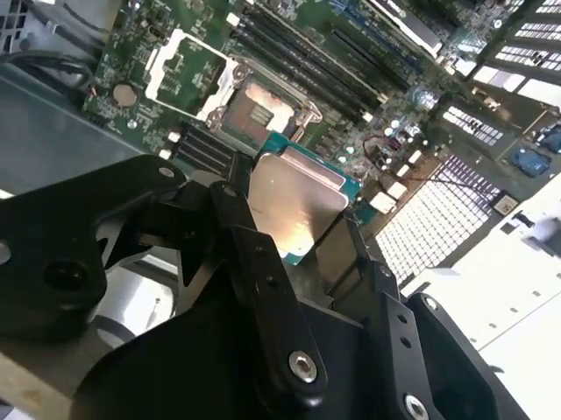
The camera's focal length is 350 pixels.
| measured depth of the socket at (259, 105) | 13 inches. |
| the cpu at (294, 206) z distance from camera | 6 inches. |
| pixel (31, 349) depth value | 2 inches. |
